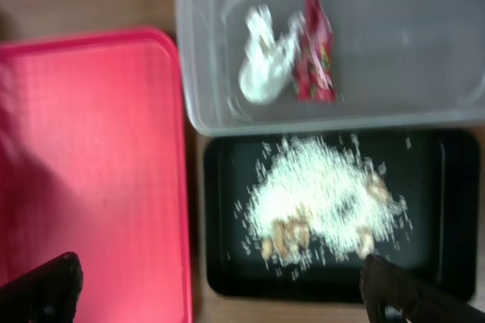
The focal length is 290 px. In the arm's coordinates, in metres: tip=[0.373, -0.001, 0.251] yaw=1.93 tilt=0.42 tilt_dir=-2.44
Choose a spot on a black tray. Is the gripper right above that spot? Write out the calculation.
Black tray: at (438, 224)
Where the gripper would land: (253, 182)
Gap right in the picture ~ 0.202 m
Gap up in the picture ~ -0.042 m
Picture right, in the arm's axes = (cos(yaw), sin(yaw)) = (cos(1.93), sin(1.93)) = (-0.352, 0.936)
Picture up, in the arm's axes = (-sin(yaw), cos(yaw)) = (-0.936, -0.352)
Move = gap right * picture right + gap up * picture up = 0.202 * (-0.352, 0.936) + (-0.042) * (-0.936, -0.352) = (-0.032, 0.204) m
Goal = tip + move = (0.373, -0.001) + (-0.032, 0.204) = (0.341, 0.203) m
Distance to move = sqrt((-0.032)**2 + 0.204**2) = 0.206 m
Lined up (within 0.02 m)? 0.206 >= 0.02, so no
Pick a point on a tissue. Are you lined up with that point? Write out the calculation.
Tissue: at (263, 58)
Where the gripper would land: (253, 182)
Gap right in the picture ~ 0.011 m
Gap up in the picture ~ 0.134 m
Picture right, in the arm's axes = (cos(yaw), sin(yaw)) = (cos(1.93), sin(1.93)) = (-0.352, 0.936)
Picture up, in the arm's axes = (-sin(yaw), cos(yaw)) = (-0.936, -0.352)
Move = gap right * picture right + gap up * picture up = 0.011 * (-0.352, 0.936) + 0.134 * (-0.936, -0.352) = (-0.129, -0.037) m
Goal = tip + move = (0.373, -0.001) + (-0.129, -0.037) = (0.244, -0.038) m
Distance to move = sqrt((-0.129)**2 + (-0.037)**2) = 0.134 m
Lined up (within 0.02 m)? 0.134 >= 0.02, so no
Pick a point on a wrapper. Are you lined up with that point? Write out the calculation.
Wrapper: at (315, 54)
Where the gripper would land: (253, 182)
Gap right in the picture ~ 0.066 m
Gap up in the picture ~ 0.142 m
Picture right, in the arm's axes = (cos(yaw), sin(yaw)) = (cos(1.93), sin(1.93)) = (-0.352, 0.936)
Picture up, in the arm's axes = (-sin(yaw), cos(yaw)) = (-0.936, -0.352)
Move = gap right * picture right + gap up * picture up = 0.066 * (-0.352, 0.936) + 0.142 * (-0.936, -0.352) = (-0.156, 0.012) m
Goal = tip + move = (0.373, -0.001) + (-0.156, 0.012) = (0.217, 0.011) m
Distance to move = sqrt((-0.156)**2 + 0.012**2) = 0.156 m
Lined up (within 0.02 m)? 0.156 >= 0.02, so no
